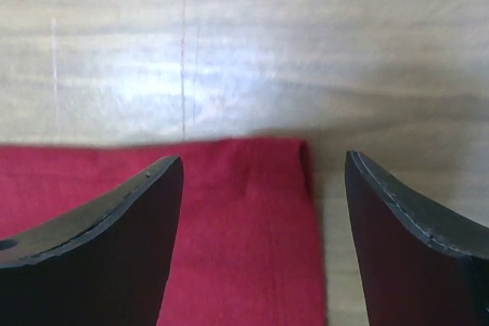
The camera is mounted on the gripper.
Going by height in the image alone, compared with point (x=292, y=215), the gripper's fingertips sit higher.
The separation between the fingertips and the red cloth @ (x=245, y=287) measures 70 millimetres.
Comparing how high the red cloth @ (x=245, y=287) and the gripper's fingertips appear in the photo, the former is lower.
